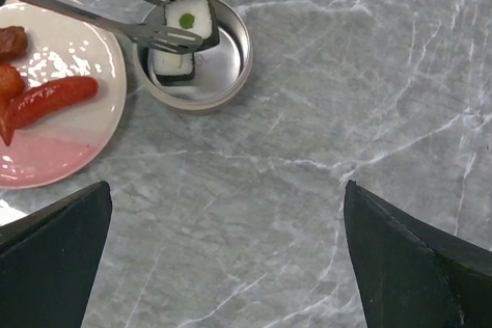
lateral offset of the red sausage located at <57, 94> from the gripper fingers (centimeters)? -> left 17.2
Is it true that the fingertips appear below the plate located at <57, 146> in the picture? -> yes
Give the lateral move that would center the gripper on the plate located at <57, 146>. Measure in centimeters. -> left 17.9
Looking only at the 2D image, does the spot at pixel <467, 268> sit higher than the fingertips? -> no
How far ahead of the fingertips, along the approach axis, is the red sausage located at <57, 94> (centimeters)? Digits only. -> 20.5
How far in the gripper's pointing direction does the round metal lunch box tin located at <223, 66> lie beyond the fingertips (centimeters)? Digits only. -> 26.6
